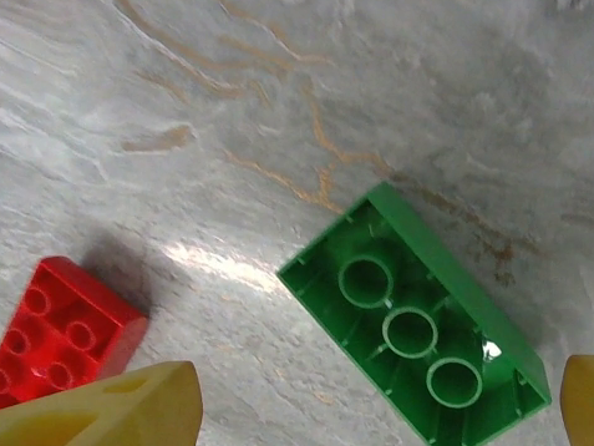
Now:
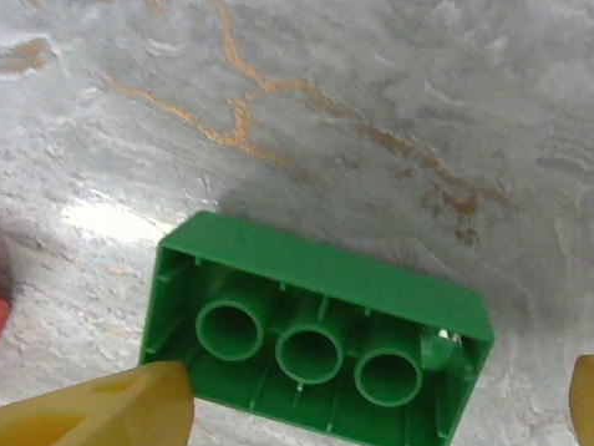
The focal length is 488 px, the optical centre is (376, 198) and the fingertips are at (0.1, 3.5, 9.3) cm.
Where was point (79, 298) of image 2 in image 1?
[197, 319]
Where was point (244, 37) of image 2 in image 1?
[328, 122]
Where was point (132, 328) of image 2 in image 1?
[235, 345]
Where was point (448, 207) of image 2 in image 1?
[488, 254]
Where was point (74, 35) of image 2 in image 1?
[207, 122]
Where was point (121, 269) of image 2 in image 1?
[230, 297]
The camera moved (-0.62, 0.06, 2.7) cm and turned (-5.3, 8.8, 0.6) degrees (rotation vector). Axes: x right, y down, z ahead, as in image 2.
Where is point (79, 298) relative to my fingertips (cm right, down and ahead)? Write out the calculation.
Match in image 1: (197, 319)
Lens distortion: small
With the camera's turn undone = (197, 319) rotated by (5.3, -8.8, -0.6) degrees = (112, 281)
Shift in x = 112 − 79 = 33 px
Pixels from centre = 112 − 376 = -264 px
Depth = (focal length × move right − pixels from centre × move ahead) / shift = (488 × (-0.62) − (-264) × 2.7) / 33 = (-302.56 − (-712.8)) / 33 = 410.24 / 33 = 12.4 cm
Right of the camera ≈ -7.7 cm
Down from the camera ≈ 2.6 cm
Offset = (right, down, depth) − fingertips = (-7.7, 2.6, 12.4) − (0.1, 3.5, 9.3) = (-7.8, -0.9, 3.1) cm
Between the fingers? no
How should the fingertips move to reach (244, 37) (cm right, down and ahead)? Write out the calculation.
Match in image 1: (328, 122)
Lens distortion: small
With the camera's turn undone = (328, 122) rotated by (5.3, -8.8, -0.6) degrees = (248, 73)
Shift in y = 73 − 37 = 36 px
Pixels from centre = 73 − 198 = -125 px
Depth = (focal length × move down − pixels from centre × move ahead) / shift = (488 × 0.06 − (-125) × 2.7) / 36 = (29.28 − (-337.5)) / 36 = 366.78 / 36 = 10.2 cm
Right of the camera = (x − centre x) × depth / focal length = (244 − 376) × 10.2 / 488 = -2.8 cm
Down from the camera = (y − centre y) × depth / focal length = (37 − 198) × 10.2 / 488 = -3.4 cm
Offset = (right, down, depth) − fingertips = (-2.8, -3.4, 10.2) − (0.1, 3.5, 9.3) = (-2.9, -6.9, 0.9) cm
Between the fingers? no
